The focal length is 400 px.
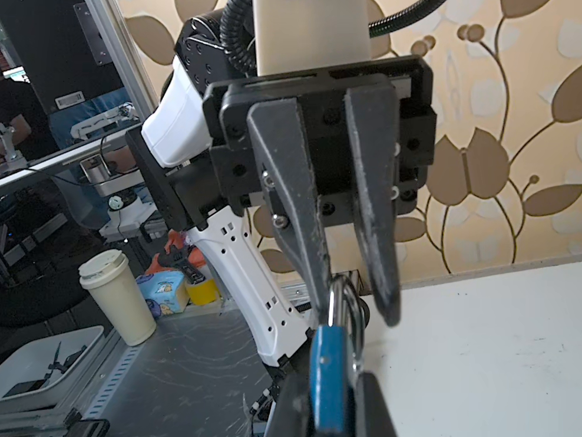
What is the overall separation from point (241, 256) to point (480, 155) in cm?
47.2

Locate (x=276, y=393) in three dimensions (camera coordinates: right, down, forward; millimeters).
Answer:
(-14, 209, 548)

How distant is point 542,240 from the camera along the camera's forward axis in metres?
0.751

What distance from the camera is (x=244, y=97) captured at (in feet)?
0.544

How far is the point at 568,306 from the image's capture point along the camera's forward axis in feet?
2.019

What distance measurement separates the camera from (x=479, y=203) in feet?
2.433

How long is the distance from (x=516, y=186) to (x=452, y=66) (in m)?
0.253

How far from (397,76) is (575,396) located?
1.789 feet

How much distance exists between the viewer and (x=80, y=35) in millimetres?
813

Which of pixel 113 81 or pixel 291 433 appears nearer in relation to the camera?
pixel 291 433

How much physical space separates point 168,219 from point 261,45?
14.37 inches

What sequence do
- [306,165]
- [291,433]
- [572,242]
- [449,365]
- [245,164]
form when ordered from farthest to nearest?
[572,242]
[449,365]
[245,164]
[306,165]
[291,433]

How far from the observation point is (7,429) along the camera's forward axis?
85.0 centimetres

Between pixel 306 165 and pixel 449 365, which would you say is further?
pixel 449 365

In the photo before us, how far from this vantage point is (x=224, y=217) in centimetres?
51.7

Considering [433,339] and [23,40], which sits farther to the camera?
[23,40]

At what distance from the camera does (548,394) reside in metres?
0.525

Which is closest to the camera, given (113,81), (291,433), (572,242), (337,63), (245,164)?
(291,433)

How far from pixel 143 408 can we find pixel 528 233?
0.779 meters

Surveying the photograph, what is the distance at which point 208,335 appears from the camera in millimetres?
872

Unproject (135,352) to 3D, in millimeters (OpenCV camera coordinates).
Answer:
(-319, 257, 909)

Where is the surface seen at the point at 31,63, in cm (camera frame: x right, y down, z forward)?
(-48.8, -28.0, 78.2)

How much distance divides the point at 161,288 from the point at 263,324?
1.718 ft
